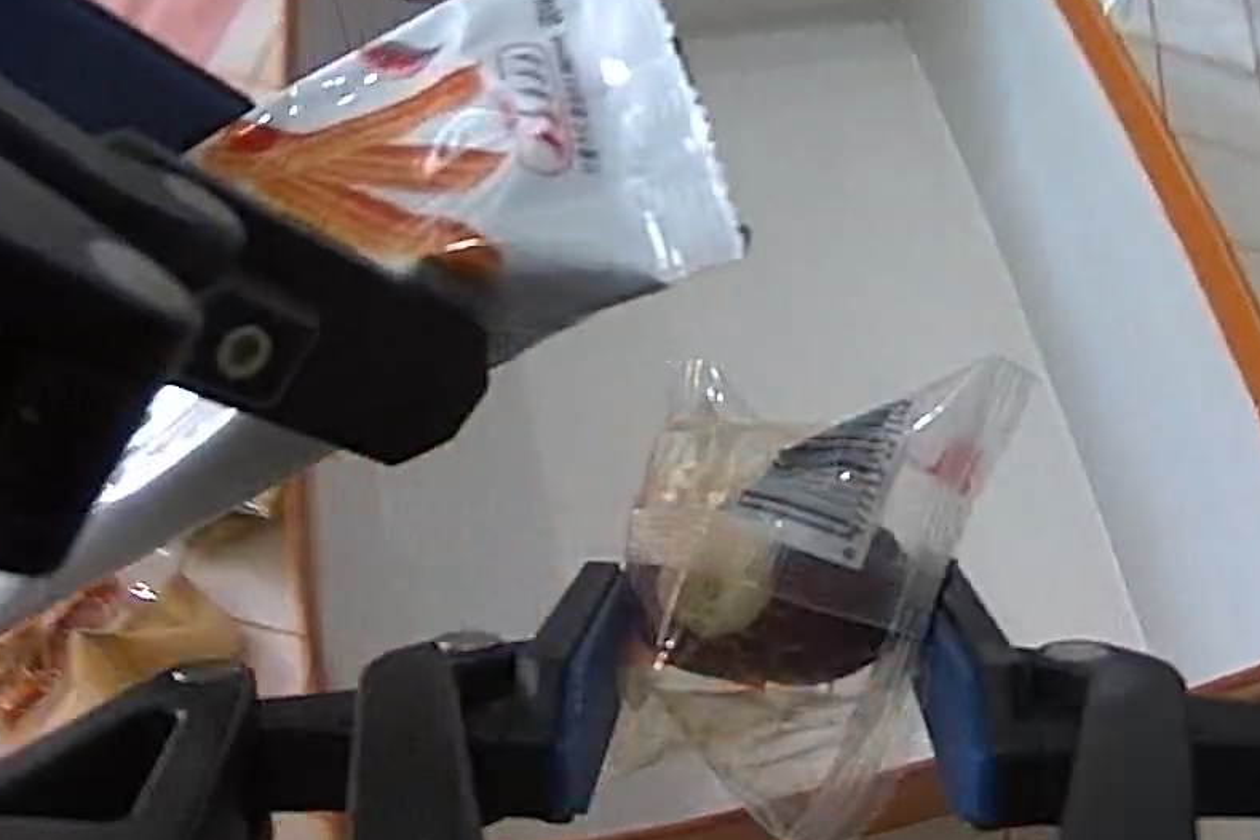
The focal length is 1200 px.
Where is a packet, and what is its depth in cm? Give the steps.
Location: (788, 559)
Opposite edges: (635, 506), (928, 613)
Apparent size = √((928 − 635)² + (613 − 506)²) = 312 px
Real size ≈ 3.5 cm
Distance from the camera = focal length × real size ÷ apparent size = 1200 × 3.5 ÷ 312 = 13.5 cm
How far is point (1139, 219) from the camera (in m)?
0.302
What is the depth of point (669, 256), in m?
0.132
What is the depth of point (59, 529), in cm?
6.7
